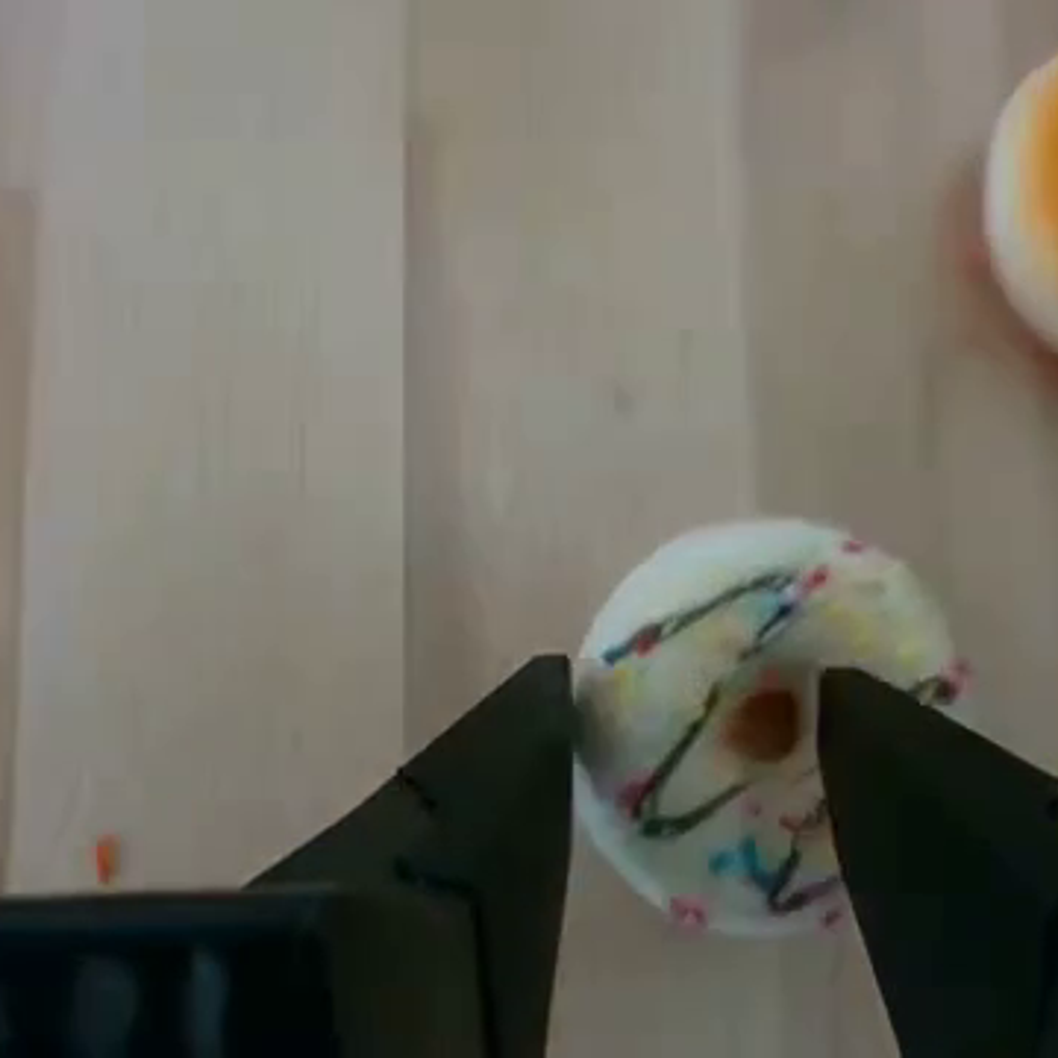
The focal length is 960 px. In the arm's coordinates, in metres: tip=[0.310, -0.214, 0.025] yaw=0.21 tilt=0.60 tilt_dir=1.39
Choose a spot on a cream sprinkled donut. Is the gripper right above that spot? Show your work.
Cream sprinkled donut: at (762, 715)
Going straight down, the gripper lands at: (701, 704)
Offset right in the image ≈ 0.008 m
Offset up in the image ≈ -0.002 m
Image right, in the arm's axes = (cos(yaw), sin(yaw)) = (cos(0.21), sin(0.21)) = (0.978, 0.208)
Image up, in the arm's axes = (-sin(yaw), cos(yaw)) = (-0.208, 0.978)
Move = offset right · image right + offset up · image up = 0.008 · (0.978, 0.208) + (-0.002) · (-0.208, 0.978) = (0.008, 0.000) m
Goal = tip + move = (0.310, -0.214) + (0.008, 0.000) = (0.318, -0.214) m
Length of the move = √(0.008² + 0.000²) = 0.008 m
Lined up (within 0.02 m)? 0.008 < 0.02, so yes
